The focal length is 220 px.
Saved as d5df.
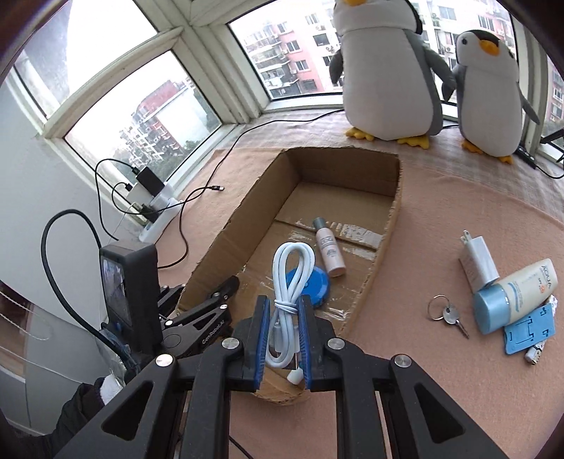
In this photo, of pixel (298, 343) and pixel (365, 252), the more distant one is pixel (365, 252).
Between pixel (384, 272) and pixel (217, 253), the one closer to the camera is pixel (384, 272).
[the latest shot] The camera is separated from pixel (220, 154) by 20.0 inches.
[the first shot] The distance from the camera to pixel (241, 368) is 2.7 inches.
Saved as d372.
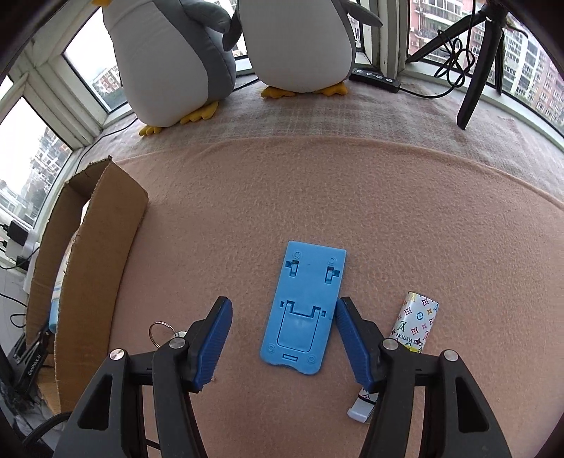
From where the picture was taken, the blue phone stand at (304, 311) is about 4.6 inches away.
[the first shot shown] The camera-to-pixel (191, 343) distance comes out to 6.0 inches.
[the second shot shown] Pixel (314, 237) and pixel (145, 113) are 11.7 inches apart.
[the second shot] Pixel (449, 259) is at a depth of 4.6 inches.
